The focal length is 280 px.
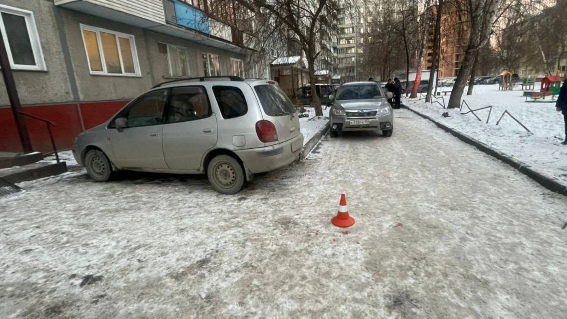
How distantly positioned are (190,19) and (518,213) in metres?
13.3

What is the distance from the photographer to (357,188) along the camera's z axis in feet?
15.1

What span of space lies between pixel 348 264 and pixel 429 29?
81.2ft

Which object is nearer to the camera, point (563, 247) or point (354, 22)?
point (563, 247)

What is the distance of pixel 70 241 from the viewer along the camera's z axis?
133 inches

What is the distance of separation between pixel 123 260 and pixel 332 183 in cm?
318

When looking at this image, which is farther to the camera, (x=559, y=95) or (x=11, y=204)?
(x=559, y=95)

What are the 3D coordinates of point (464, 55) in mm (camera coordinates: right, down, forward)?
(8598, -4932, 12779)

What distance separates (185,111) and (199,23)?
8737 millimetres

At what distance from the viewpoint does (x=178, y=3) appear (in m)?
11.7

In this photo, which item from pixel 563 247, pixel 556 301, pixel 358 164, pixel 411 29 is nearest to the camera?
pixel 556 301

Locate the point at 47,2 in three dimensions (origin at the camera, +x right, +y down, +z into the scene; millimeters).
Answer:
(-6501, -4352, 7996)

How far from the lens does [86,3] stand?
798cm

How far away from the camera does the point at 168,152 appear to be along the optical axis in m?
4.81

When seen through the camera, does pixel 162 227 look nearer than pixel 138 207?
Yes

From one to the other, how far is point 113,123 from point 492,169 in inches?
279

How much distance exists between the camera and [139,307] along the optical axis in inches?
90.6

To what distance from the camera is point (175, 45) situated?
43.4 feet

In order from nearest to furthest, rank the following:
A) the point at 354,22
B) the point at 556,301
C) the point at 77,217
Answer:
the point at 556,301 → the point at 77,217 → the point at 354,22

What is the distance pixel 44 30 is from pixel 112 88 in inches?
92.2

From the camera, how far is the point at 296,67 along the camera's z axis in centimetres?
3059

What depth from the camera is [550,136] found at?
6803mm

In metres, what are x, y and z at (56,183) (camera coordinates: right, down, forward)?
(-4.34, 0.46, 5.67)
